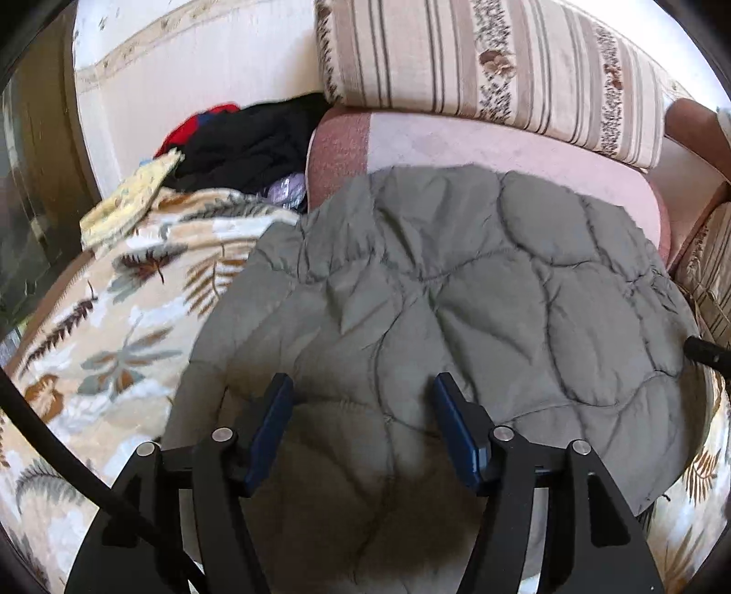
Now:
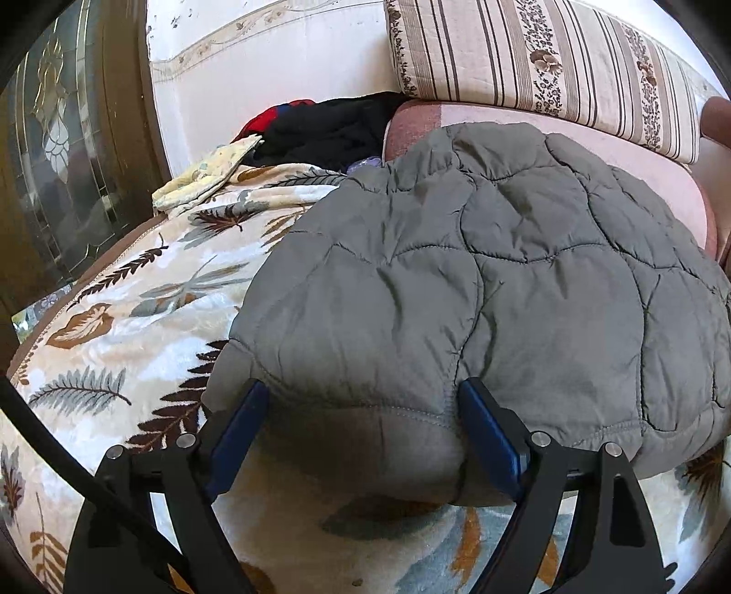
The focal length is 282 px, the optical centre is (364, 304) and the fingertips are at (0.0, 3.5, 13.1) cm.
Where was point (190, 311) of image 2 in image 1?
[129, 403]
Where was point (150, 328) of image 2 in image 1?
[98, 422]
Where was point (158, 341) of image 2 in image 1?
[110, 438]
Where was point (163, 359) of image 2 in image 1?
[119, 456]
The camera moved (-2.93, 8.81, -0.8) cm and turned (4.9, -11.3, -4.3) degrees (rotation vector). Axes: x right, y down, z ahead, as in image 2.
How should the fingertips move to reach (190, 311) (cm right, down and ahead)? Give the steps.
Match in image 1: (129, 403)
Lens distortion: too large to triangulate
Depth by eye ≈ 22.6 cm
Right of the camera ≈ -16.1 cm
Down from the camera ≈ 0.6 cm
Offset = (right, down, depth) - fingertips = (-16.1, 0.6, 22.6) - (0.0, 3.5, 13.1) = (-16.1, -2.9, 9.5) cm
Is that point where the fingertips would close? no
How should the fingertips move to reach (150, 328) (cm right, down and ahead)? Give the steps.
Match in image 1: (98, 422)
Lens distortion: too large to triangulate
Depth by eye ≈ 20.8 cm
Right of the camera ≈ -20.2 cm
Down from the camera ≈ 2.2 cm
Offset = (right, down, depth) - fingertips = (-20.2, 2.2, 20.8) - (0.0, 3.5, 13.1) = (-20.2, -1.3, 7.7) cm
Is that point where the fingertips would close? no
